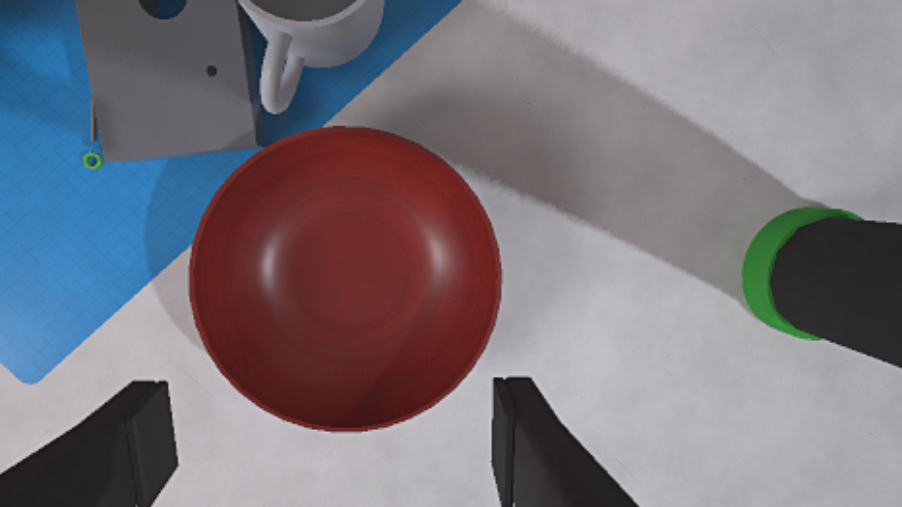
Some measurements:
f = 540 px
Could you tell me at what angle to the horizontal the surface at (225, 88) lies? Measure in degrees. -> 0°.
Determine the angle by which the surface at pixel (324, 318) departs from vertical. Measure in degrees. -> 86°.
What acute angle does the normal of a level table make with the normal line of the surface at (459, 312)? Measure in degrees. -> 50°.
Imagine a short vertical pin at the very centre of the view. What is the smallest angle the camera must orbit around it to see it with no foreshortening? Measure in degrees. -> 78°.
